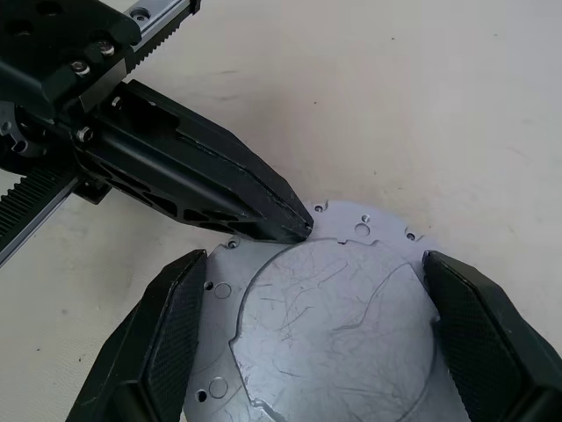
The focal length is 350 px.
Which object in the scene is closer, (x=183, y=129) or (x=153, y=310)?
(x=153, y=310)

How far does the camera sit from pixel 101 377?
0.202ft

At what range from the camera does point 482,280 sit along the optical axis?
83mm

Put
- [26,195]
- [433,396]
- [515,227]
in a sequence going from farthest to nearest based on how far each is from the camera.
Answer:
[515,227]
[26,195]
[433,396]

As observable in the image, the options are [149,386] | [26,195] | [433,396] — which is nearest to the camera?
[149,386]

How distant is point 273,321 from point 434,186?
0.115 metres

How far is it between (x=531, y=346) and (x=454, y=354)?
0.83 inches

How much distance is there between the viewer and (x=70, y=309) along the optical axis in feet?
0.453

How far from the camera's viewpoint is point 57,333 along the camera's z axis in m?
0.133

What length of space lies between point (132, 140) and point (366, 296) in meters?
0.075

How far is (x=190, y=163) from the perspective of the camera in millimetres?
94

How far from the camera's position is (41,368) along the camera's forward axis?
0.127 meters

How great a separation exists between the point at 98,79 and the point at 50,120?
1.6cm

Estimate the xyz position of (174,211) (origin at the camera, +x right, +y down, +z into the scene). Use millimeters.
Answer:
(-32, 0, 106)

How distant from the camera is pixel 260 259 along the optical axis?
0.101 meters

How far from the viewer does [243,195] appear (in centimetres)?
9.6

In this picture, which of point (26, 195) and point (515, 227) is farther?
point (515, 227)

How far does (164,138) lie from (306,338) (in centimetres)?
6.6

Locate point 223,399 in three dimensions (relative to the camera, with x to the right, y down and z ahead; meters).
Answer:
(-0.013, 0.045, 0.082)

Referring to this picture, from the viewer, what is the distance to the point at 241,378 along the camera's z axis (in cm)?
8.3

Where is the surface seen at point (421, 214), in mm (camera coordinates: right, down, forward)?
(66, 1, 158)

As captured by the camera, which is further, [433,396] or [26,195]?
[26,195]

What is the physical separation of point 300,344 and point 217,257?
3.6 centimetres
